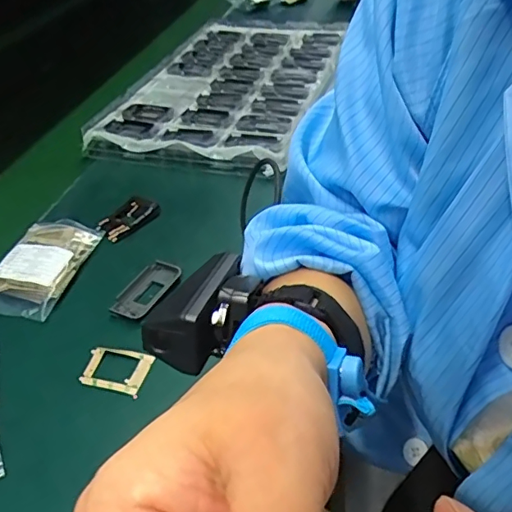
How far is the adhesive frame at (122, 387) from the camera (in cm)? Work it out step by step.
Edges: (88, 361), (145, 378)
Physical size ~ 5.0 cm
Size in pixels = sqrt((145 - 88)**2 + (378 - 361)**2) = 59 px
Focal length ~ 510 px
Distance = focal length * physical size / size in pixels = 510 * 5.0 / 59 = 43.2 cm
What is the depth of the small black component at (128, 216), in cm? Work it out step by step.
Edges: (107, 239), (155, 202)
Physical size ~ 6.9 cm
Size in pixels = sqrt((155 - 107)**2 + (239 - 202)**2) = 61 px
Distance = focal length * physical size / size in pixels = 510 * 6.9 / 61 = 57.7 cm
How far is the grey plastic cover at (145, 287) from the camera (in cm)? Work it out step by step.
Edges: (170, 263), (121, 316)
Physical size ~ 7.1 cm
Size in pixels = sqrt((170 - 121)**2 + (316 - 263)**2) = 72 px
Distance = focal length * physical size / size in pixels = 510 * 7.1 / 72 = 50.3 cm
